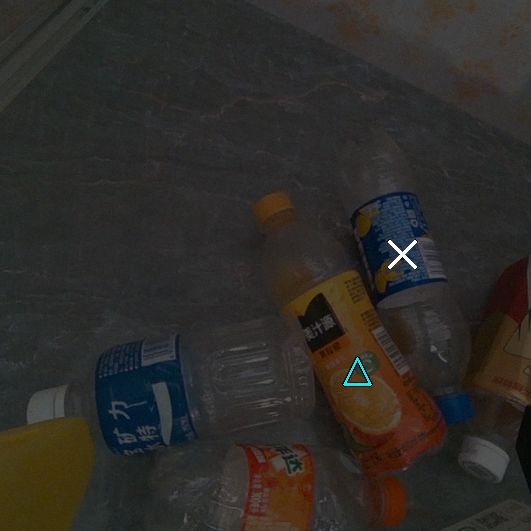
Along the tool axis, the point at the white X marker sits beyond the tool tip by 22.4 centimetres.
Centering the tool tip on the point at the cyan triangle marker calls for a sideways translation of 3.4 centimetres to the right.
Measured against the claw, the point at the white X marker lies right.
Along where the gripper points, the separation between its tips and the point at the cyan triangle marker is 15.0 centimetres.
